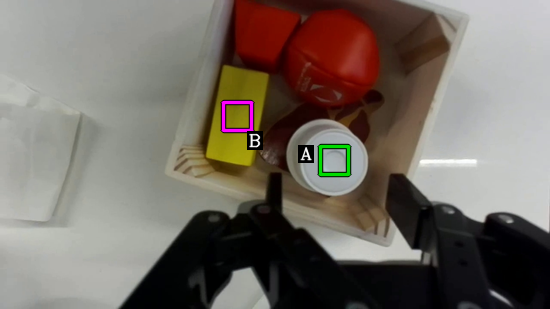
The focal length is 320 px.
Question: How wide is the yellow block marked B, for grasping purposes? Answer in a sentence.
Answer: To fit around the yellow block marked B, the fingers should spread 0.031 meters.

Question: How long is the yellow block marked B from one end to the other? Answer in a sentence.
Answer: Lengthwise, the yellow block marked B comes in at around 0.061 meters.

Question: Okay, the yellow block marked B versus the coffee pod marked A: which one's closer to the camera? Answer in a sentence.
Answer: Of the yellow block marked B and the coffee pod marked A, nearest the camera position is the coffee pod.

